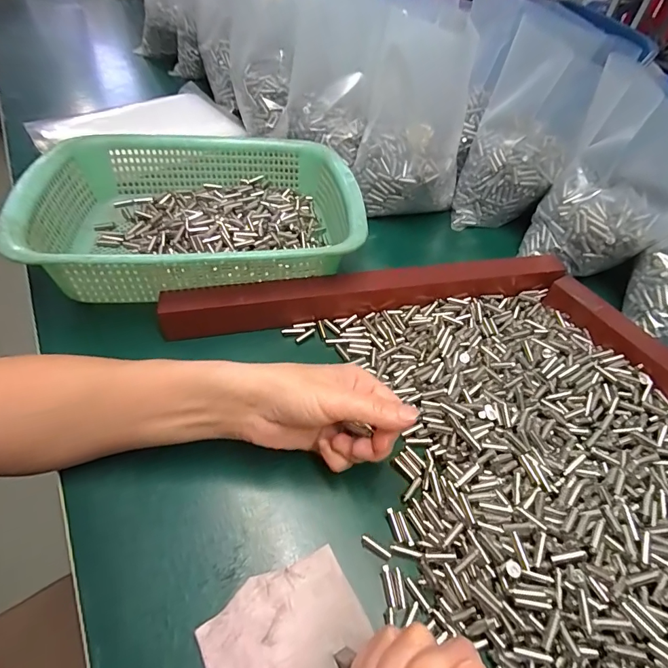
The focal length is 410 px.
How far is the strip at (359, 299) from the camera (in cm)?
40.7
